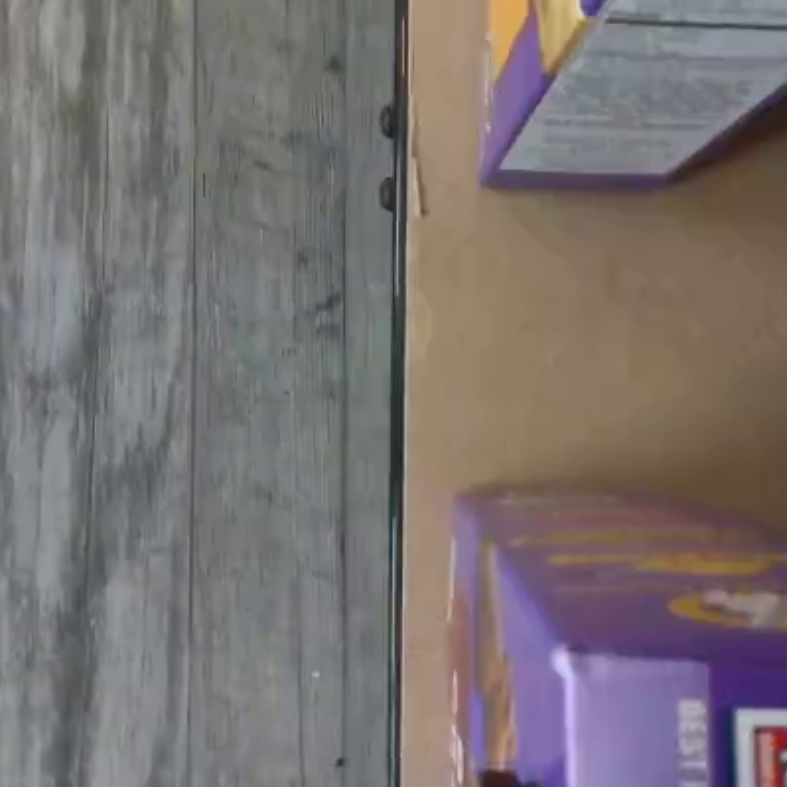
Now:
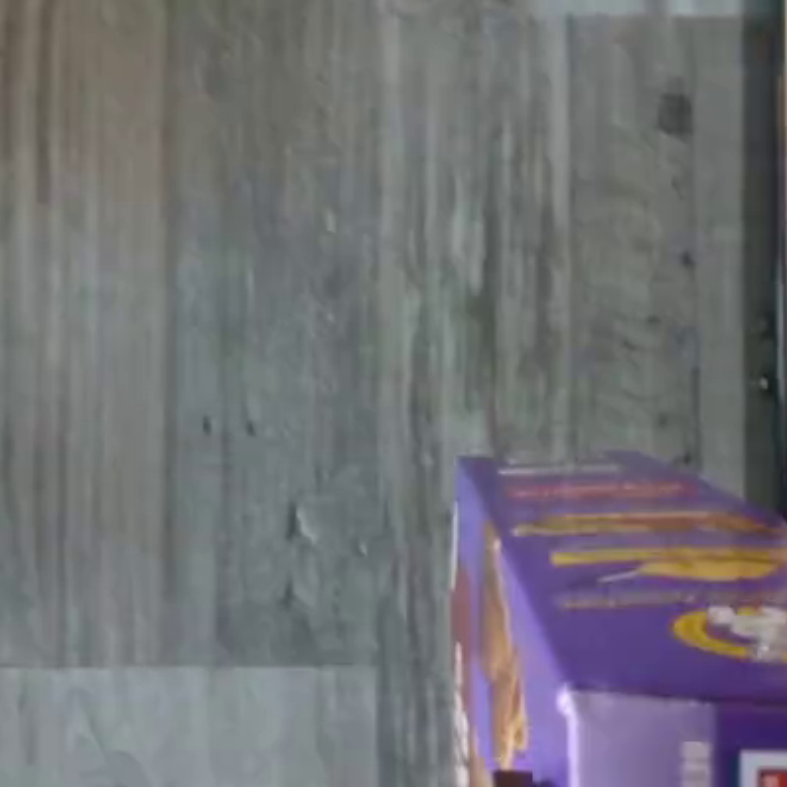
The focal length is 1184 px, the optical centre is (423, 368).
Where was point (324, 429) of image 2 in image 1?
out of view
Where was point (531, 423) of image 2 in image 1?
[140, 258]
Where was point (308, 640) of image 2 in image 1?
out of view
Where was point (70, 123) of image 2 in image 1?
out of view
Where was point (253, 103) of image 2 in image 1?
out of view
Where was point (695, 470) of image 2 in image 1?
[340, 319]
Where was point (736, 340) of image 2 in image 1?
[391, 164]
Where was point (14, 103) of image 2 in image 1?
out of view
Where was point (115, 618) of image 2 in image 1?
out of view
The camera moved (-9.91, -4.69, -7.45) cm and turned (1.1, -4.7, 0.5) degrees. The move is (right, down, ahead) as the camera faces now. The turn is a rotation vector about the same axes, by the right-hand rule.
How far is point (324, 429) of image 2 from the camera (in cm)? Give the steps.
Same point in image 1: out of view, so can't triangulate
Estimated depth ≈ 45.1 cm
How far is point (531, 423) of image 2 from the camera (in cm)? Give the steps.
Same point in image 1: (140, 258)
Lens distortion: small
Without the rotation = (140, 258) rotated by (-1.1, 4.7, -0.5) degrees = (240, 284)
Shift in x = 240 − 531 = -291 px
Pixels from centre = 240 − 423 = -183 px
Depth = (focal length × move right − pixels from centre × move ahead) ÷ shift = (1184 × (-9.91) − (-183) × (-7.45)) ÷ (-291) = (-11733.44 − 1363.35) ÷ (-291) = -13096.79 ÷ (-291) = 45.0 cm
